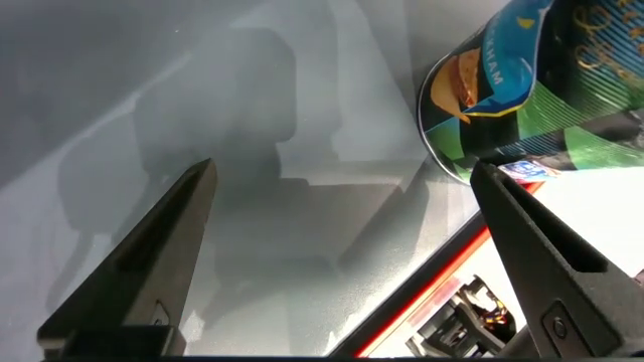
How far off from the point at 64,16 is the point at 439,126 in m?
0.164

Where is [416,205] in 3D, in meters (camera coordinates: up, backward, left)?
(-0.009, -0.146, -0.042)

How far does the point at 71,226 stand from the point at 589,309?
0.556 feet

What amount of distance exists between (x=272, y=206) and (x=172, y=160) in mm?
45

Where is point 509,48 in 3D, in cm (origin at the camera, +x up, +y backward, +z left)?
(4.3, -10.2, -5.9)

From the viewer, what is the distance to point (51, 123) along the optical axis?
0.131 meters

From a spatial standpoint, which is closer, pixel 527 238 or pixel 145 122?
pixel 527 238

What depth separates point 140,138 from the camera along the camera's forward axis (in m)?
0.134

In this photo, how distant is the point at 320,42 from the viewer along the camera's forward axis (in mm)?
145

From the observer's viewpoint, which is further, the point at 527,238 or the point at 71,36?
the point at 71,36

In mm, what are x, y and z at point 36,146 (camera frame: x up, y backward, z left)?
(16, -130, 115)

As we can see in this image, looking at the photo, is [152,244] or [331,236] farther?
[331,236]

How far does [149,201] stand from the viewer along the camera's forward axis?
0.133 metres

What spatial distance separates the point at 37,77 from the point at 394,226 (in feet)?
0.529

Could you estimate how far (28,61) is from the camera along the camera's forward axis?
13.2 centimetres

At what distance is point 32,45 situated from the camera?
0.133 metres

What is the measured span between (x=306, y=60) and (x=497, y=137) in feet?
0.275

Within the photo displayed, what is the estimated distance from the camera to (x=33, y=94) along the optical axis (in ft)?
0.431

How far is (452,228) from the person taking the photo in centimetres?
14.9

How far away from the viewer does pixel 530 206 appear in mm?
101

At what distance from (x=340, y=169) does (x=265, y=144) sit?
3.4 centimetres
